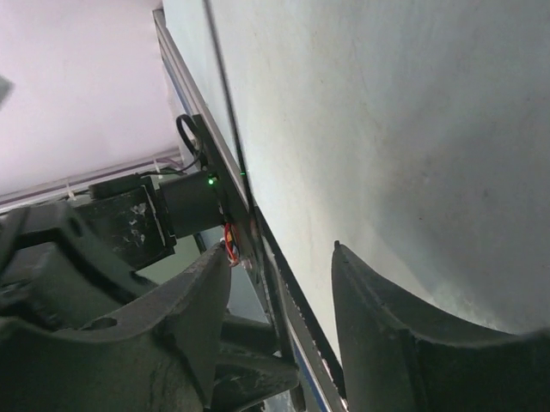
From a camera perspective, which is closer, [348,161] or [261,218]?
[348,161]

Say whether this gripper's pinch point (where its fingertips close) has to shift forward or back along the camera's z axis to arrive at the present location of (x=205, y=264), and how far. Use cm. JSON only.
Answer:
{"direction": "back", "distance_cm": 3.6}

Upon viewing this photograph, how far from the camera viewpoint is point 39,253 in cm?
10.8

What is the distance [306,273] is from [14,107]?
1.826 ft

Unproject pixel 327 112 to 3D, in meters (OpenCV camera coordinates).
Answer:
(0.023, -0.040, 0.157)

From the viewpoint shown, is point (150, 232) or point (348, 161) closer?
point (348, 161)

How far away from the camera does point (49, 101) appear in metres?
0.579

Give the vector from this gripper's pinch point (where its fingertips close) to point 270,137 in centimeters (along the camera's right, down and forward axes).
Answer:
(-0.5, -6.0, 8.5)

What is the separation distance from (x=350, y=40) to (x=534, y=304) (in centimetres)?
9.8

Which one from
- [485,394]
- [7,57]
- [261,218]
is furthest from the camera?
[7,57]

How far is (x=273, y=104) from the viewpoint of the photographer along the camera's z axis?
0.213 meters

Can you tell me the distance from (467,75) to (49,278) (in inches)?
4.80

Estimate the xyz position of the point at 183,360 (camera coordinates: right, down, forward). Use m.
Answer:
(-0.020, 0.034, 0.083)

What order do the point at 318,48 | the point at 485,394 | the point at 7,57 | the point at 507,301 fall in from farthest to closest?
1. the point at 7,57
2. the point at 318,48
3. the point at 507,301
4. the point at 485,394

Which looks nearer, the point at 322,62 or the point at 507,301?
the point at 507,301

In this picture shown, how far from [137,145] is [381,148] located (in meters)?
0.653

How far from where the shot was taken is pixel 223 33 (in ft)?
0.854

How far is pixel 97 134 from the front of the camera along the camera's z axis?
65.4 cm

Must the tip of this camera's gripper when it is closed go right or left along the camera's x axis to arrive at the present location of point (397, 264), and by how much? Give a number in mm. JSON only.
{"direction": "right", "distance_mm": 46}

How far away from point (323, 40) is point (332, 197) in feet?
0.232

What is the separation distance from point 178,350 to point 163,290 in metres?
0.020

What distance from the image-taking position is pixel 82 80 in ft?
1.879

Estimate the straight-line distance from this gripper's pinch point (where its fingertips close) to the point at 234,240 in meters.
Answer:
0.269

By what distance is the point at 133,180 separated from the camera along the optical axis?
0.352 metres

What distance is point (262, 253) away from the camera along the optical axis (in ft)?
1.098

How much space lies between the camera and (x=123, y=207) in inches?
13.18

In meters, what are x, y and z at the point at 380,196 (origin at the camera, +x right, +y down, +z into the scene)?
(0.040, -0.003, 0.139)
